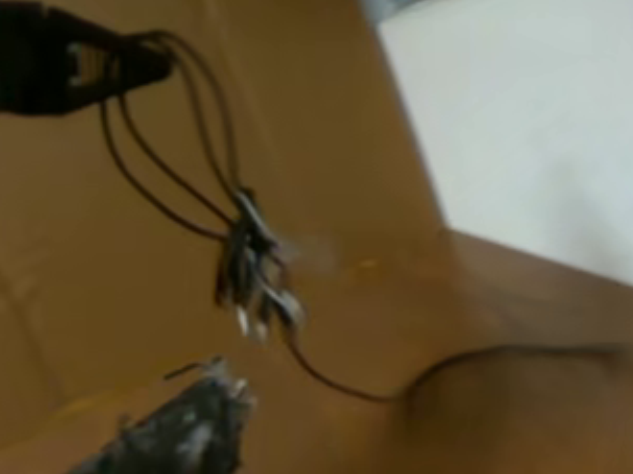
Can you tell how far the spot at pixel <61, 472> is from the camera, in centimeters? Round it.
86 cm.
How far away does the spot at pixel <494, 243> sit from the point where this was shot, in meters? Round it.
0.97 m.
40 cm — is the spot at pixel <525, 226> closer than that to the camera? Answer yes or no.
No.
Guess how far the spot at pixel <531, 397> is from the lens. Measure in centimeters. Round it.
59 cm.
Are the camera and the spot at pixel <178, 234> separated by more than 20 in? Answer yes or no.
Yes.
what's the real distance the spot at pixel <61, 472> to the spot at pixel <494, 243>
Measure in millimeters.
614 mm.
